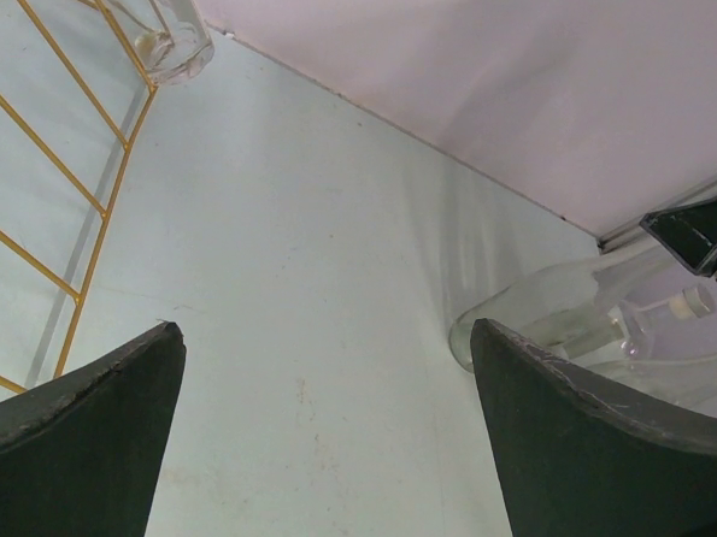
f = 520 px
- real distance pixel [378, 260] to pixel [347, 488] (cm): 26.9
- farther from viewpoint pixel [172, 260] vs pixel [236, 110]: pixel [236, 110]
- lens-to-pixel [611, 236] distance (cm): 104.7
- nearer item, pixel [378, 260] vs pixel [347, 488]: pixel [347, 488]
